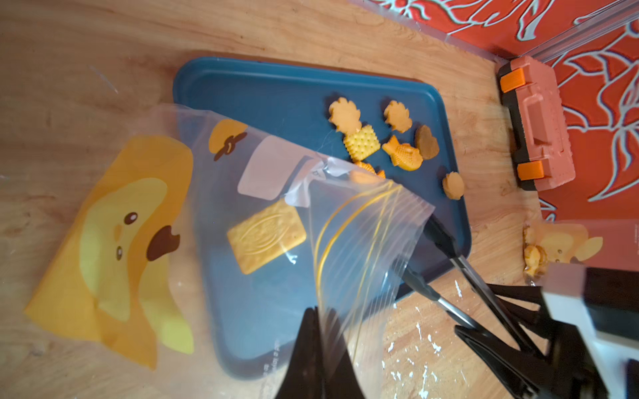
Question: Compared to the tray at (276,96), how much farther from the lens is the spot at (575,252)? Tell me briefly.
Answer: Close to 7.3 inches.

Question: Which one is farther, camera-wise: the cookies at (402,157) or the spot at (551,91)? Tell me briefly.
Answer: Looks like the spot at (551,91).

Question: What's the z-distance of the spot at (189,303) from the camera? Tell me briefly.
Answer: The depth is 7.0 inches.

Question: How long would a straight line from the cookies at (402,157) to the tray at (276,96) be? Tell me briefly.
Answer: Somewhere around 6.9 inches.

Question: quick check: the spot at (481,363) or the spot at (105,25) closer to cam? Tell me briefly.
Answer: Pretty sure it's the spot at (105,25).

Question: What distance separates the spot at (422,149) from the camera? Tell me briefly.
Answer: About 12.9 inches.

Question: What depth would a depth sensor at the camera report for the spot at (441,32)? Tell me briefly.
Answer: It's roughly 17.7 inches from the lens.

